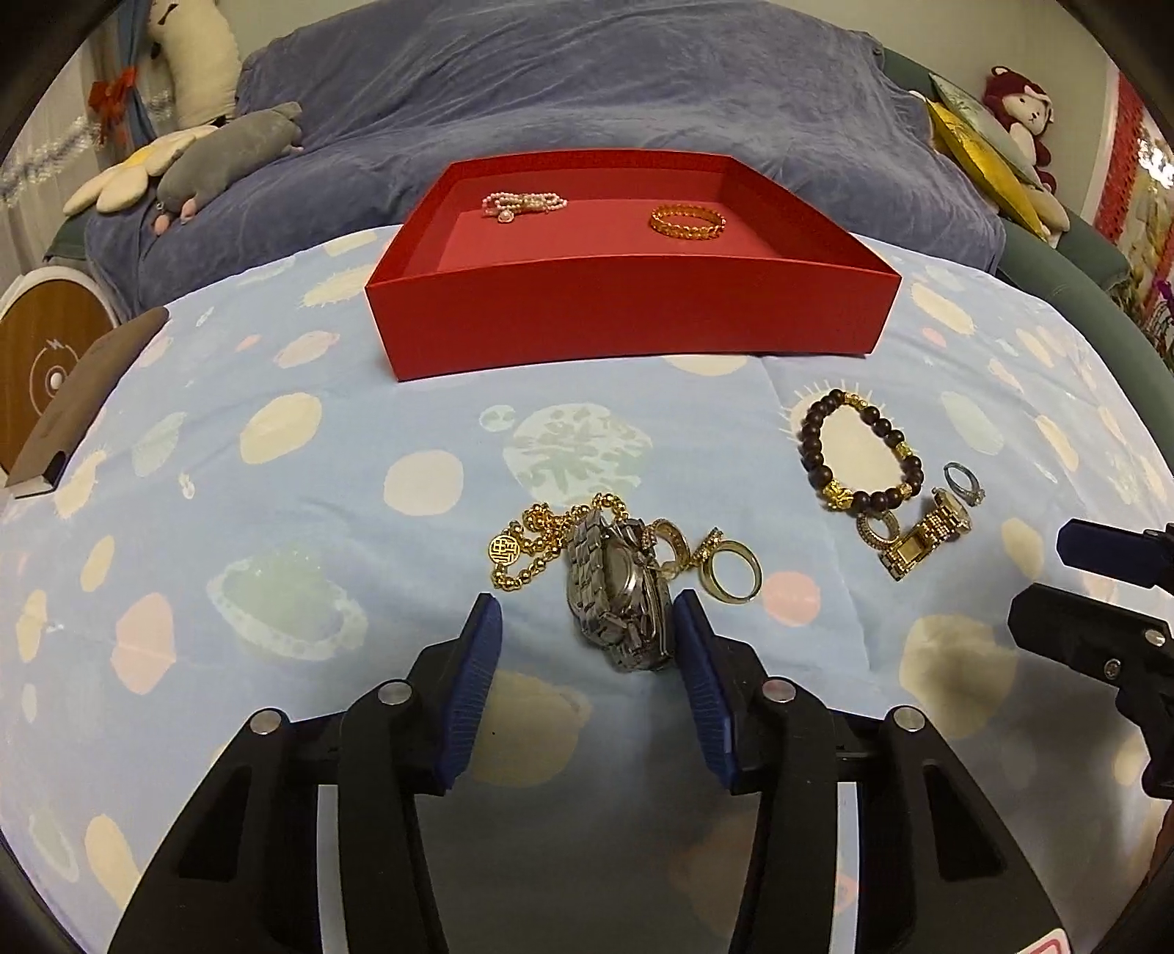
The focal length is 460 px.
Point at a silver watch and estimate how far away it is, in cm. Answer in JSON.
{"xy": [617, 591], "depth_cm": 11.8}
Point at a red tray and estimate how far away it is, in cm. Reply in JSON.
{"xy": [467, 293], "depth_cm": 15.9}
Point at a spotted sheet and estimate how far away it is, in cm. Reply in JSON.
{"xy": [266, 521], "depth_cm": 14.2}
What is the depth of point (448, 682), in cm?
8.0
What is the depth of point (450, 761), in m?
0.07
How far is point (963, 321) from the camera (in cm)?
25.6
